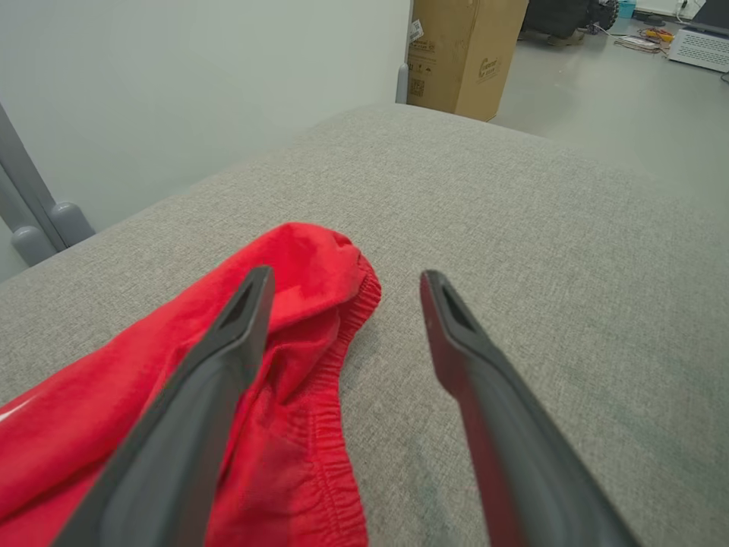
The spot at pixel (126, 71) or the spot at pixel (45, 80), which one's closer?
the spot at pixel (45, 80)
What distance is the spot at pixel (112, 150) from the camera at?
56.7 centimetres
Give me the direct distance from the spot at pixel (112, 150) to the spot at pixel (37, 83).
13.8 centimetres
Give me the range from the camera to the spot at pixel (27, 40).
40.9 centimetres
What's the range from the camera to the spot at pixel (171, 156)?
61.1 centimetres
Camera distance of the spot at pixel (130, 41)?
51.2 centimetres
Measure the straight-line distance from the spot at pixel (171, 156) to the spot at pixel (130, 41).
17.8 centimetres
